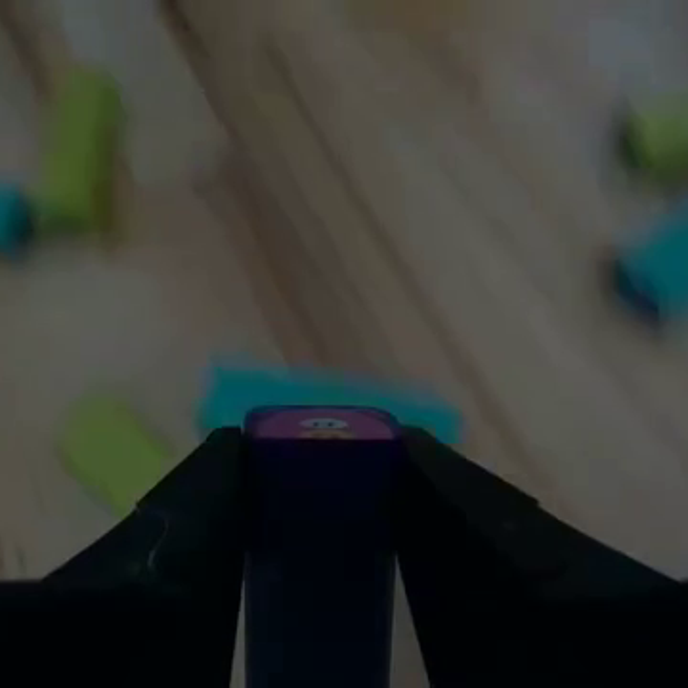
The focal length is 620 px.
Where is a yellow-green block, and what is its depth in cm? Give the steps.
Location: (113, 455)
Edge pixels: (80, 481), (141, 420)
Apparent size = √((141 − 80)² + (481 − 420)²) = 86 px
Real size ≈ 2.6 cm
Distance from the camera = focal length × real size / apparent size = 620 × 2.6 / 86 = 18.7 cm
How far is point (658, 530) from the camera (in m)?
0.168
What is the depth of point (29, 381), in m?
0.219
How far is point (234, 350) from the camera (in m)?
0.211
